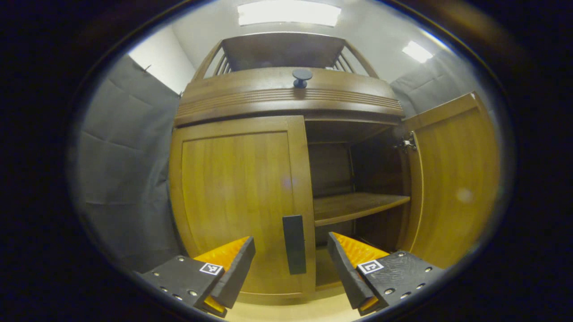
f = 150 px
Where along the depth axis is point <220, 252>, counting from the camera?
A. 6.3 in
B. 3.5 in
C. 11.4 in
B. 3.5 in
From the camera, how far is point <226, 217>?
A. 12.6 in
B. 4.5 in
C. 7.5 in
C. 7.5 in
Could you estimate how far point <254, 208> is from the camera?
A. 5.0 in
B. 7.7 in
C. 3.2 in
B. 7.7 in
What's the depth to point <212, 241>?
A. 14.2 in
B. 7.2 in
B. 7.2 in
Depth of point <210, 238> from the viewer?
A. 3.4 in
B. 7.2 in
B. 7.2 in
